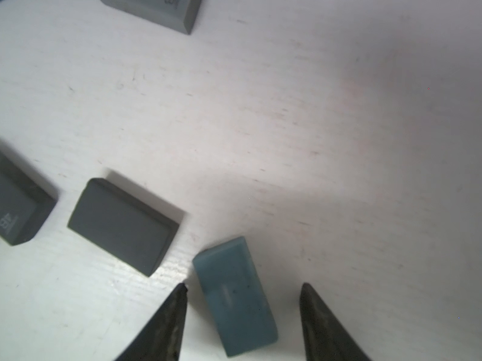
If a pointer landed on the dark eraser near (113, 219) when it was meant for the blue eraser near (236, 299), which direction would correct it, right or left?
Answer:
Right
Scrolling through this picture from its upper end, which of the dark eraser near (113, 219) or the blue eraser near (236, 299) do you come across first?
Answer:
The dark eraser
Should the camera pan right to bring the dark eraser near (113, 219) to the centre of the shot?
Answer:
No
